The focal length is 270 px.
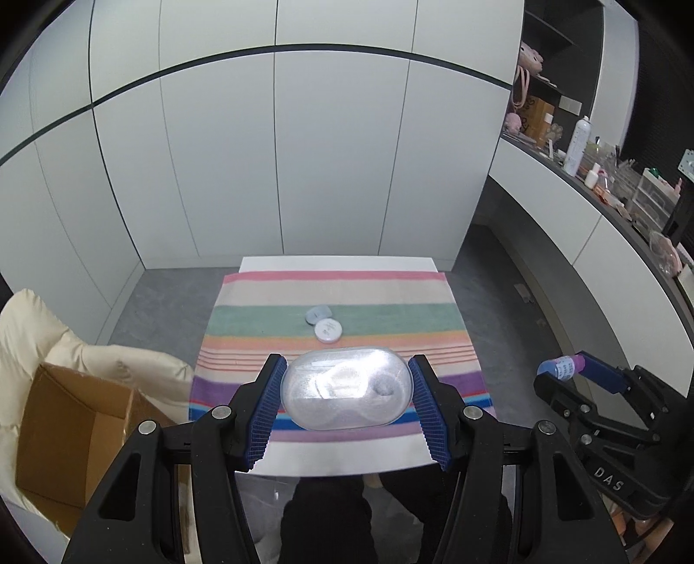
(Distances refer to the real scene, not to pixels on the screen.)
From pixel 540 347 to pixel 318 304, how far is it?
1.195m

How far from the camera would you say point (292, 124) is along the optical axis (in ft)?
2.711

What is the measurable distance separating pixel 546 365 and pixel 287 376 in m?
0.168

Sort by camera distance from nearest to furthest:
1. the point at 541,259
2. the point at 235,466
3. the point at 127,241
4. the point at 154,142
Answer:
the point at 235,466
the point at 154,142
the point at 127,241
the point at 541,259

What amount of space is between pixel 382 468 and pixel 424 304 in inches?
15.47

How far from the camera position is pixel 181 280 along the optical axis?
4.046 feet

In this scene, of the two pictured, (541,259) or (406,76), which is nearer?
(406,76)

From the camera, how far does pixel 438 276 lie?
2.312 ft

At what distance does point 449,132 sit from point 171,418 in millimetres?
1258

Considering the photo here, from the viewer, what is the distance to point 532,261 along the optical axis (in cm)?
137.3

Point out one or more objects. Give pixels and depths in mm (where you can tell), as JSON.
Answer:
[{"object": "clear oval plastic case", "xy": [345, 388]}, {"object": "white worktop", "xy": [338, 261], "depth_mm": 716}, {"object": "striped cloth", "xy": [269, 321], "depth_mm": 566}, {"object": "open cardboard box", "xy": [82, 427]}]

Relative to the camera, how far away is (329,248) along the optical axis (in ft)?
4.171

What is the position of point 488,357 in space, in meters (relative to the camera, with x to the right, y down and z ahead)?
(0.641, 0.285, 1.053)

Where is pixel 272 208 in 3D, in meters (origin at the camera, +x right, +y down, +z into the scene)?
(-0.319, -0.369, 1.091)

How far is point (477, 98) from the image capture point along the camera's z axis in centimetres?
72.8

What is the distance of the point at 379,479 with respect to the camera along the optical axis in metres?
0.661

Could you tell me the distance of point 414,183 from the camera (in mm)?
1028

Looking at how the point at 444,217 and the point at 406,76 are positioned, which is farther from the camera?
the point at 444,217
